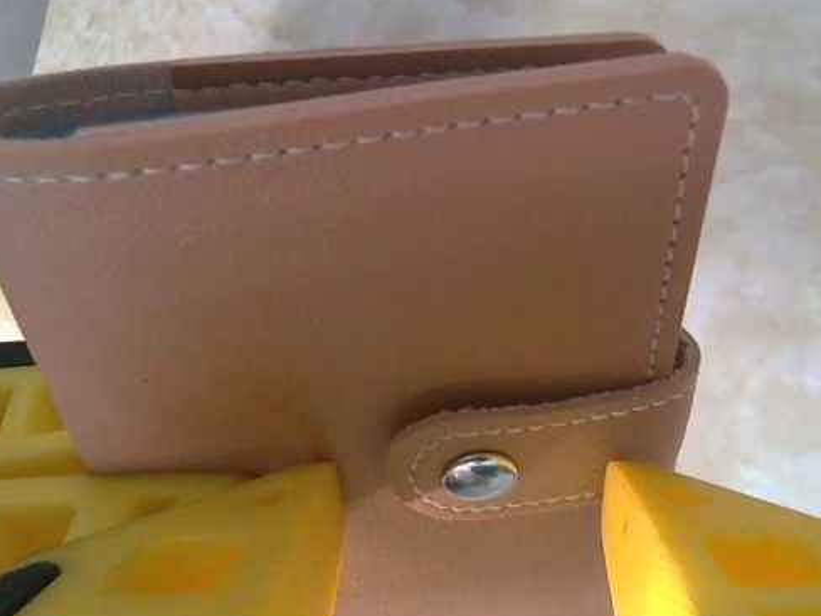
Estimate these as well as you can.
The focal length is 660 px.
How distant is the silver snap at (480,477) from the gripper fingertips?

Close to 1.1 cm.

